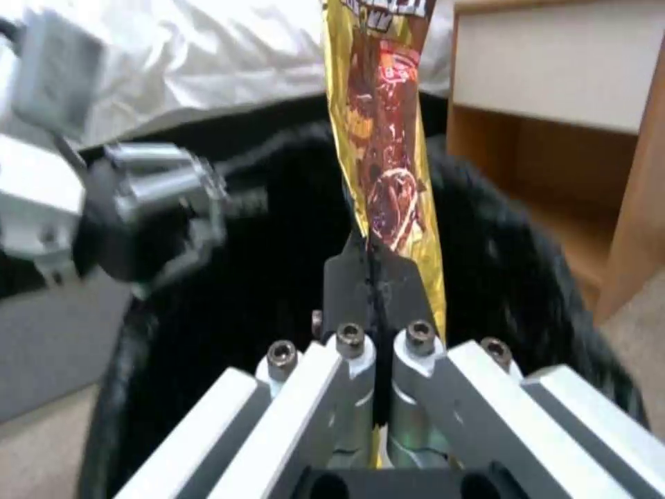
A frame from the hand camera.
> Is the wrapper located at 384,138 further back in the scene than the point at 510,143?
no
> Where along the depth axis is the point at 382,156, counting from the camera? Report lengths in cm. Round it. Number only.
15
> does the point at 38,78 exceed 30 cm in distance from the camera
no
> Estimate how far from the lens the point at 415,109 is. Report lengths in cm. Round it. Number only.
15
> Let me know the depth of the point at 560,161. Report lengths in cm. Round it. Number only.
93
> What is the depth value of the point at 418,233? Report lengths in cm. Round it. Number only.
14
